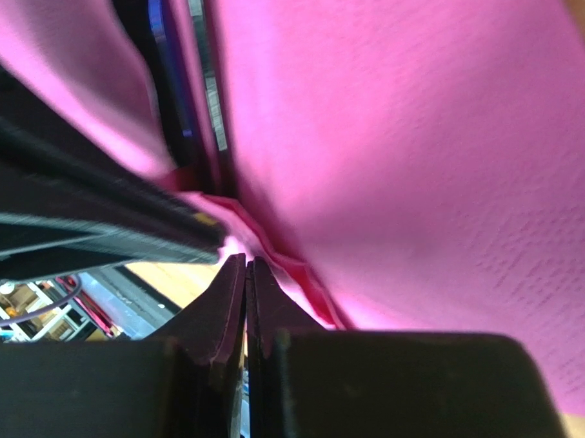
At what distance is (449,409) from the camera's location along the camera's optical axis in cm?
3.2

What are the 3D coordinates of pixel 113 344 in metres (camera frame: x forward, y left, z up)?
(0.033, 0.015, -0.010)

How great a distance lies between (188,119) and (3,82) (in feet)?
0.156

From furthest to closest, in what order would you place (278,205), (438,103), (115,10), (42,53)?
(42,53), (278,205), (115,10), (438,103)

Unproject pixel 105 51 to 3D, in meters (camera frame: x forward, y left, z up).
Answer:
(0.122, 0.058, 0.052)

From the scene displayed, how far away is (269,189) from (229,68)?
0.038m

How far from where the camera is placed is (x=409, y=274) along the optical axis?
11.3cm

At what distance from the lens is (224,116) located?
4.31 inches

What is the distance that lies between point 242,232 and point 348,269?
3.6 centimetres

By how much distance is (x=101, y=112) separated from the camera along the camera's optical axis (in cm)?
15.1

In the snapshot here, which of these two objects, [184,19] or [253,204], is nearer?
[184,19]

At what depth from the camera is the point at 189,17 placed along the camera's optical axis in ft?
0.298

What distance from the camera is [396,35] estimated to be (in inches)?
2.72

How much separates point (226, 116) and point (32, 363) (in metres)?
0.088

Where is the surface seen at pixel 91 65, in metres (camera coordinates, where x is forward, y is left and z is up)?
(0.133, 0.068, 0.052)

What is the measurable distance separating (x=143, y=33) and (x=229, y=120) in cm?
3.2

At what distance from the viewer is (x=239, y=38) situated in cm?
8.7

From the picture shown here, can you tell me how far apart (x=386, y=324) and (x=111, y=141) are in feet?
0.415

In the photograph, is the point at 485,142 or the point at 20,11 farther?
the point at 20,11

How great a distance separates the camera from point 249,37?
8.6cm

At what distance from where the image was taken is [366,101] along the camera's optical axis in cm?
8.2

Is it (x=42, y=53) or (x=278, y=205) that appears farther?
(x=42, y=53)

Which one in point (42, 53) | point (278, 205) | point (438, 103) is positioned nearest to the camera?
point (438, 103)
